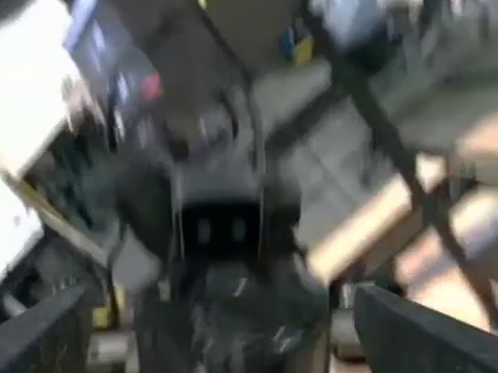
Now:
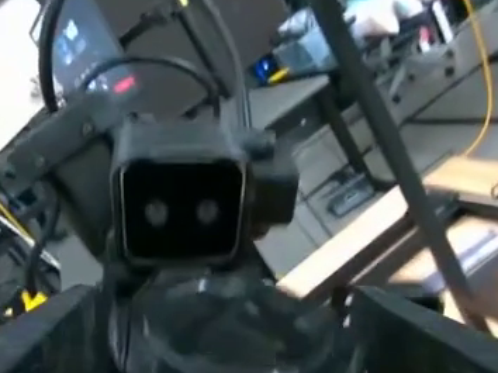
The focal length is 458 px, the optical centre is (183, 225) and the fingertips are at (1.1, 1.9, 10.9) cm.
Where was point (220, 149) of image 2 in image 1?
[244, 190]
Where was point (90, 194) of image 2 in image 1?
[151, 214]
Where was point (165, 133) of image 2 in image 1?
[205, 178]
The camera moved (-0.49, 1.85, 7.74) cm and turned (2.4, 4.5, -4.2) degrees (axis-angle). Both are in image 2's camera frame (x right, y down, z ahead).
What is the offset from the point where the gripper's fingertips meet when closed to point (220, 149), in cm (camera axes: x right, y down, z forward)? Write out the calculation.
Same point in image 1: (244, 190)
Lens distortion: small
Without the rotation = (244, 190) rotated by (-2.4, -4.5, 4.2) degrees = (209, 213)
Shift in y = 213 − 149 = 64 px
Pixels from centre = 213 − 225 = -12 px
Depth = (focal length × move down − pixels from centre × move ahead) / shift = (458 × 1.85 − (-12) × 7.74) / 64 = (847.3 − (-92.88)) / 64 = 940.18 / 64 = 14.7 cm
Right of the camera = (x − centre x) × depth / focal length = (220 − 183) × 14.7 / 458 = 1.2 cm
Down from the camera = (y − centre y) × depth / focal length = (149 − 225) × 14.7 / 458 = -2.4 cm
Offset = (right, down, depth) − fingertips = (1.2, -2.4, 14.7) − (1.1, 1.9, 10.9) = (0.1, -4.3, 3.8) cm
Would the fingertips close on that exact spot? no
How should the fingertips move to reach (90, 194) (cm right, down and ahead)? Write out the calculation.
Same point in image 1: (151, 214)
Lens distortion: small
Without the rotation = (151, 214) rotated by (-2.4, -4.5, 4.2) degrees = (115, 230)
Shift in y = 230 − 194 = 36 px
Pixels from centre = 230 − 225 = 5 px
Depth = (focal length × move down − pixels from centre × move ahead) / shift = (458 × 1.85 − 5 × 7.74) / 36 = (847.3 − 38.7) / 36 = 808.6 / 36 = 22.5 cm
Right of the camera = (x − centre x) × depth / focal length = (90 − 183) × 22.5 / 458 = -4.6 cm
Down from the camera = (y − centre y) × depth / focal length = (194 − 225) × 22.5 / 458 = -1.5 cm
Offset = (right, down, depth) − fingertips = (-4.6, -1.5, 22.5) − (1.1, 1.9, 10.9) = (-5.7, -3.4, 11.6) cm
Would the fingertips close on that exact spot? no
